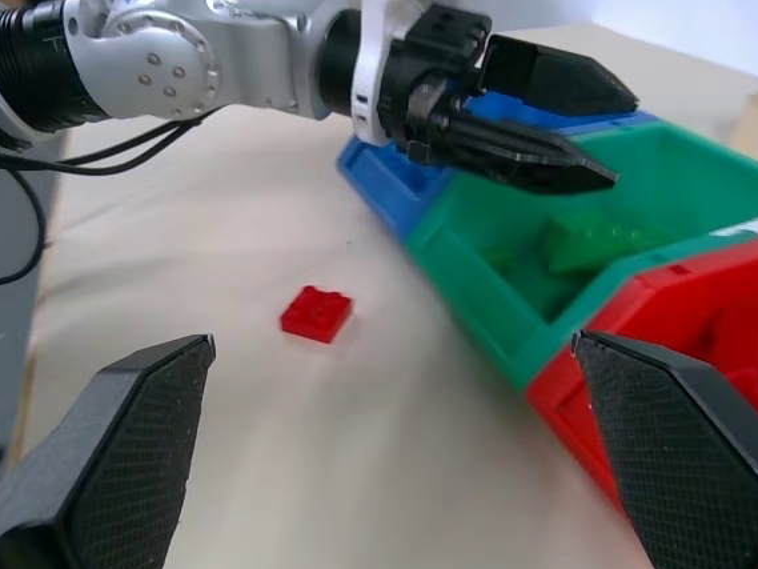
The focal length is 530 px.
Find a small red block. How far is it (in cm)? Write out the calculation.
Location: (319, 313)
Edges: (289, 305), (347, 323)
Size in pixels = √((347 - 289)² + (323 - 305)²) = 61 px
Actual size ≈ 3.4 cm
Distance = focal length · actual size / size in pixels = 530 · 3.4 / 61 = 29.5 cm
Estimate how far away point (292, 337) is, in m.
0.295
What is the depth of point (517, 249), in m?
0.329
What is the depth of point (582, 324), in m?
0.214
